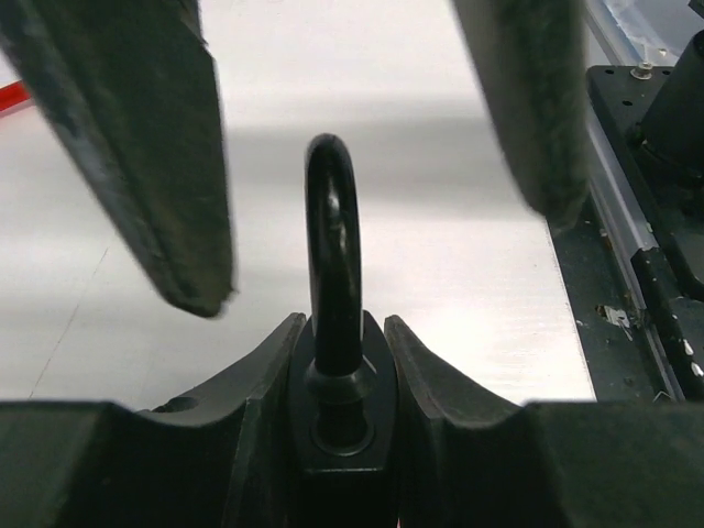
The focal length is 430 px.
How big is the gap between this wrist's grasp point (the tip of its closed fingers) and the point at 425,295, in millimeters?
69

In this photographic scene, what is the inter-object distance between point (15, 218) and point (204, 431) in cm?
27.0

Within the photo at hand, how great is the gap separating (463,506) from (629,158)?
25.8 centimetres

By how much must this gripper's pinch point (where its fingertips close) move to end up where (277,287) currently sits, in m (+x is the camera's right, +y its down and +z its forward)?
(-0.034, -0.010, 0.062)

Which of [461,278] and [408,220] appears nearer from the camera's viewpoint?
[461,278]

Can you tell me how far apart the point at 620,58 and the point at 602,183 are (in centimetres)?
14.5

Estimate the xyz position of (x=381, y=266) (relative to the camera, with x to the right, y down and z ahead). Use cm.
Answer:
(1.3, -0.2, 21.8)

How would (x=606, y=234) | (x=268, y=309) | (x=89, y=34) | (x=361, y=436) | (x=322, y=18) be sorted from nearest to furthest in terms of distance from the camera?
(x=89, y=34), (x=361, y=436), (x=268, y=309), (x=606, y=234), (x=322, y=18)

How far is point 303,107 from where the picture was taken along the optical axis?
305 mm

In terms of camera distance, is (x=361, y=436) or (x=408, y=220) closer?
(x=361, y=436)

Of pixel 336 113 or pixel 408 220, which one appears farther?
pixel 336 113

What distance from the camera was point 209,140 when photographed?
0.073 m

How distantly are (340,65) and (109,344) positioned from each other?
0.264 m

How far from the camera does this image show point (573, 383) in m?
0.178

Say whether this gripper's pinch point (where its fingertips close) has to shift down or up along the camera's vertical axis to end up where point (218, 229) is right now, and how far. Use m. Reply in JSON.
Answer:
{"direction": "up", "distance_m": 0.025}

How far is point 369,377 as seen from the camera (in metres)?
0.083

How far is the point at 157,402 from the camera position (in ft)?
0.583

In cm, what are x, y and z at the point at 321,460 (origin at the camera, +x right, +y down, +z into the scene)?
(-0.6, 3.5, 7.9)

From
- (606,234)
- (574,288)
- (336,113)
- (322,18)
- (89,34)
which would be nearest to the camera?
(89,34)

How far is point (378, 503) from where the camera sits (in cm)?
8.1

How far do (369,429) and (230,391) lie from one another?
2.8 cm

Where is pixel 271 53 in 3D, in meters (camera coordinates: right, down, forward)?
(-0.069, -0.180, 0.353)

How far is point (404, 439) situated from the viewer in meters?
0.093

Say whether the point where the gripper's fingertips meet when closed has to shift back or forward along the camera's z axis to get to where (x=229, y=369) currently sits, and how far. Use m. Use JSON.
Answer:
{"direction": "back", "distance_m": 0.053}

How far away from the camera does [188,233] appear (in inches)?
2.39

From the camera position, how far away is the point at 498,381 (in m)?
0.180

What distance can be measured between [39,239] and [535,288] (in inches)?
10.49
